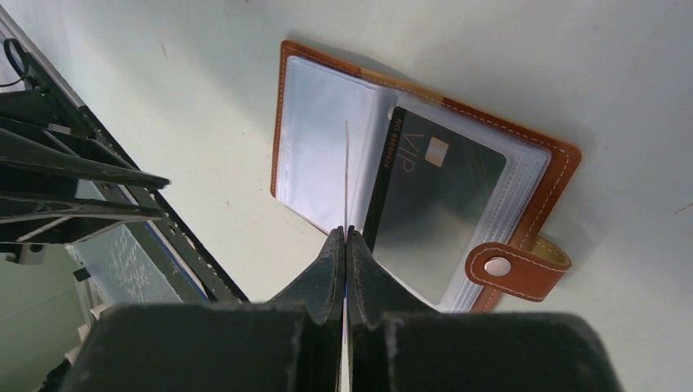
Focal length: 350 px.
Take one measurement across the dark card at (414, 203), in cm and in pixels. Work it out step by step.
Physical span ~ 5.3 cm
Edges: (375, 185), (474, 231)
Span in pixels = sqrt((474 - 375)**2 + (231 - 185)**2) = 109 px
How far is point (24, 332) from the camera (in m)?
1.652
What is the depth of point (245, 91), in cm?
23.6
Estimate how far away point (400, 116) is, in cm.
15.7
